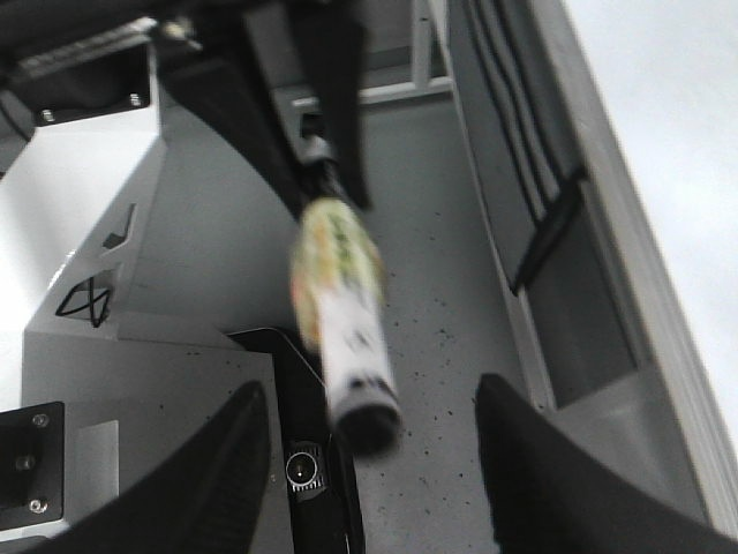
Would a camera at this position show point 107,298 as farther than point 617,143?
Yes

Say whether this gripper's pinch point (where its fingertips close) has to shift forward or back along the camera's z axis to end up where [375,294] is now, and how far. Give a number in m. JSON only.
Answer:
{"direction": "forward", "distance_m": 0.028}

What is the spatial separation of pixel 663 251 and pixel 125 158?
39.2 cm

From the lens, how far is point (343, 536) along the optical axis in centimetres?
88.4

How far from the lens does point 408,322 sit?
44.64 inches

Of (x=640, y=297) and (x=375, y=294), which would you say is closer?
(x=375, y=294)

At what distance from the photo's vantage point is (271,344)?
99.1cm

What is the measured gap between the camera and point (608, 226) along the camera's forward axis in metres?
0.295

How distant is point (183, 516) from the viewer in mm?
68

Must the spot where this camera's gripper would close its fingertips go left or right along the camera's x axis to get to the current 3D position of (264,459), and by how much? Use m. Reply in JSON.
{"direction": "left", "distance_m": 0.020}

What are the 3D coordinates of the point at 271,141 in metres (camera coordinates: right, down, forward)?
(-0.031, -0.037, 0.169)

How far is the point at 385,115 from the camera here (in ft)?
4.336

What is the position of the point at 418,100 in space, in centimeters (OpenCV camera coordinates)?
(10.4, -38.5, 133.0)

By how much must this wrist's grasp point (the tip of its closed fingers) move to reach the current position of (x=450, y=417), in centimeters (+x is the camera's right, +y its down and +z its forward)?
(14.3, 25.3, 94.3)

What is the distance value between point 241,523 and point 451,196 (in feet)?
3.855

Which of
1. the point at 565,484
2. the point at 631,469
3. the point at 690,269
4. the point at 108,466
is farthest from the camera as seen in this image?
the point at 108,466

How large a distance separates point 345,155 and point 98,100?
35.2cm

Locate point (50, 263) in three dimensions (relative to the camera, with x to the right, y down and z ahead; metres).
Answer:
(-0.270, -0.001, 0.476)

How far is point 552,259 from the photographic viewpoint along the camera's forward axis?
56.3cm

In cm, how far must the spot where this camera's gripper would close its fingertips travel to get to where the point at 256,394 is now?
2.7

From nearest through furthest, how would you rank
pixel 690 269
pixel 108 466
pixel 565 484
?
1. pixel 565 484
2. pixel 690 269
3. pixel 108 466

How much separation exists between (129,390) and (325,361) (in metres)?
0.519

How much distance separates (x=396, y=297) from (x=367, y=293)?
3.334 ft

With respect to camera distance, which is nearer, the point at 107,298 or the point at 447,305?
the point at 107,298

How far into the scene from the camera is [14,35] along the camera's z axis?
149 millimetres

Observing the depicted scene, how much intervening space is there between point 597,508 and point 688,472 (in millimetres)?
234

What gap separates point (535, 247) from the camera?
0.566m
